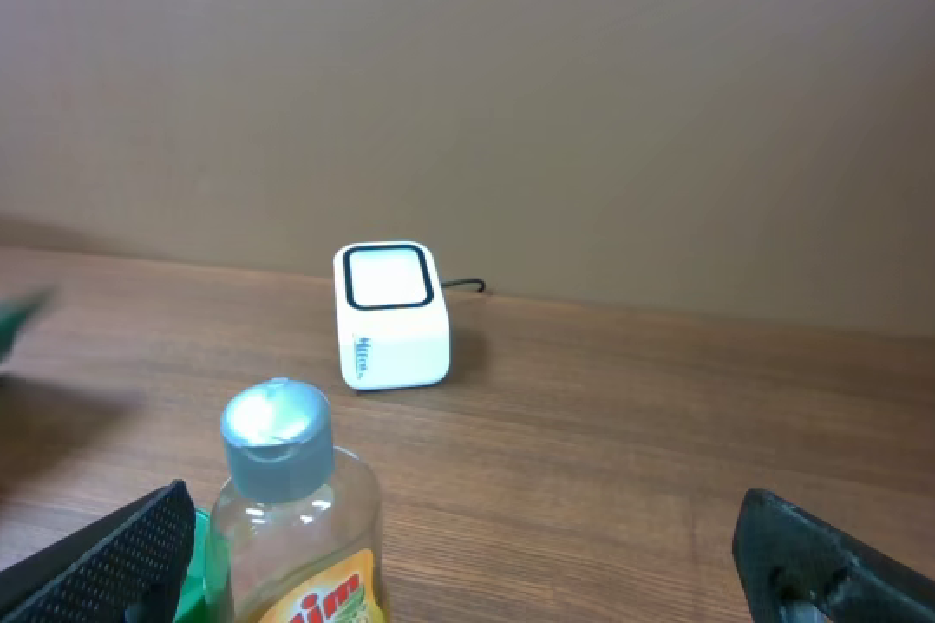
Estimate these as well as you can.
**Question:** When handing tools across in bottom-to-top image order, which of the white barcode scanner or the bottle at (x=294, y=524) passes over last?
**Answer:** The white barcode scanner.

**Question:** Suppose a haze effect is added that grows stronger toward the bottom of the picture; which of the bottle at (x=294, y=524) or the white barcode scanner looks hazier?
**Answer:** The bottle.

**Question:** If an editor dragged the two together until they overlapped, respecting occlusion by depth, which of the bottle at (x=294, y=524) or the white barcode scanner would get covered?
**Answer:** The white barcode scanner.

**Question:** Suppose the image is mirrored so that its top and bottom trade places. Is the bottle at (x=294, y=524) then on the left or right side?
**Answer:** Left.

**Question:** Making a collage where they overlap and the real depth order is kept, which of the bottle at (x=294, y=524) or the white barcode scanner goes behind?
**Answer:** The white barcode scanner.

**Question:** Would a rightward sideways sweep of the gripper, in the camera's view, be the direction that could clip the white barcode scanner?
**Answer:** No.

